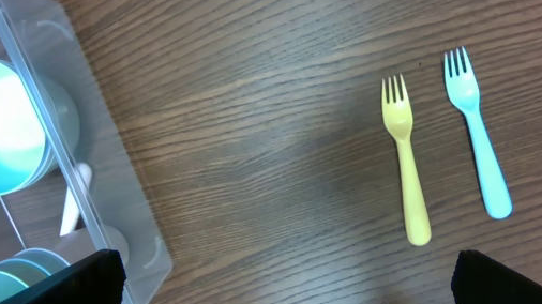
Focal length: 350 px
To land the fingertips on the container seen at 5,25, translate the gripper 19.8 cm left, 4.6 cm up and 18.3 cm forward.
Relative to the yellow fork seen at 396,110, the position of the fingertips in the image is lower.
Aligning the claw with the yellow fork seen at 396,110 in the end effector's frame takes 10.0 cm right and 3.1 cm down.
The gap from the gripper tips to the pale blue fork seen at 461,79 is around 27.0 cm.
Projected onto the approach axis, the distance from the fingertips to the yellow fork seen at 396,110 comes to 22.2 cm.
